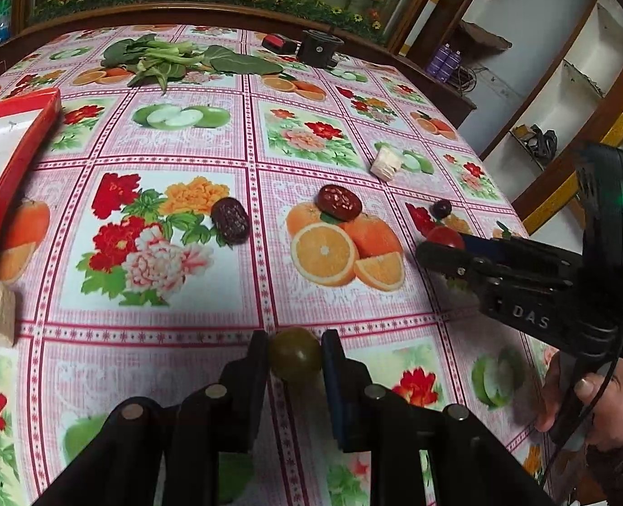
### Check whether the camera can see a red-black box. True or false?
true

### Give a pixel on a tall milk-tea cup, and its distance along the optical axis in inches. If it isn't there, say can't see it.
can't see it

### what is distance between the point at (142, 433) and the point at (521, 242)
approximately 9.7 inches

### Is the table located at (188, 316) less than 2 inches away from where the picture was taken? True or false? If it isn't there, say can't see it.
false

